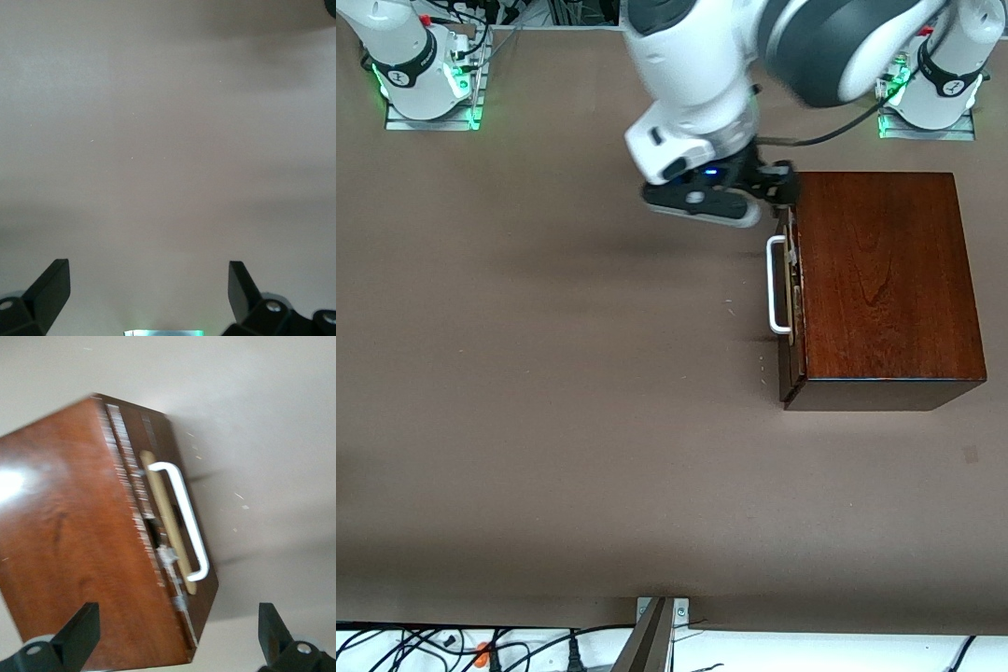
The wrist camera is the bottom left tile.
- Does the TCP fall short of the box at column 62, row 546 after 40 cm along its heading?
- no
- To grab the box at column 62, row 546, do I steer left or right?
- left
